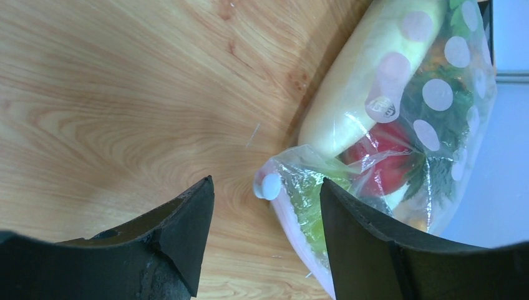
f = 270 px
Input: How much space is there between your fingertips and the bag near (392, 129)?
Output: The gap is 112 mm.
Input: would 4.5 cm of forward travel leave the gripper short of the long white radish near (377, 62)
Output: yep
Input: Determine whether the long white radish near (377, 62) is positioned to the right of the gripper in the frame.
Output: yep
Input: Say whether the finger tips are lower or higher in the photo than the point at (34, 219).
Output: In the photo, the finger tips appear higher than the point at (34, 219).
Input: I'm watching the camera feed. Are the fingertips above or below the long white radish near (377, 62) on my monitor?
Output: The fingertips appear below the long white radish near (377, 62) in the image.
